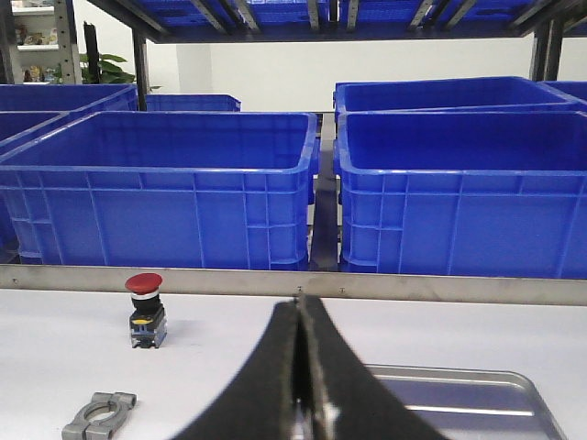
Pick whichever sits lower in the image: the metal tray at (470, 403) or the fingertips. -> the metal tray at (470, 403)
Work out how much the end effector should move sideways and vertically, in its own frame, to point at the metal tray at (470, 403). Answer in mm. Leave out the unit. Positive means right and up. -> [156, -235]
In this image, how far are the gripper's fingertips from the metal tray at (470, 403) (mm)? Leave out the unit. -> 360
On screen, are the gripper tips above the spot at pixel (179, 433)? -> yes
